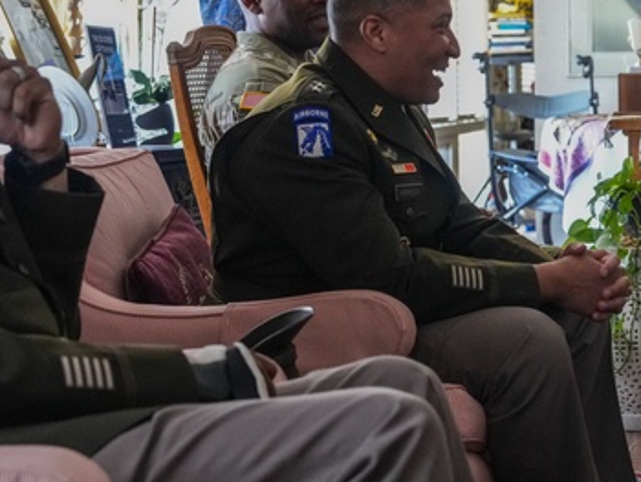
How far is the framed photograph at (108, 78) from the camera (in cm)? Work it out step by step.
Edge pixels: (96, 25), (124, 146)
Real size ≈ 38.1 cm
Size in pixels = √((124 - 96)² + (146 - 25)²) = 124 px
Focal length ≈ 1630 px
Distance = focal length · real size / size in pixels = 1630 · 38.1 / 124 = 500.8 cm
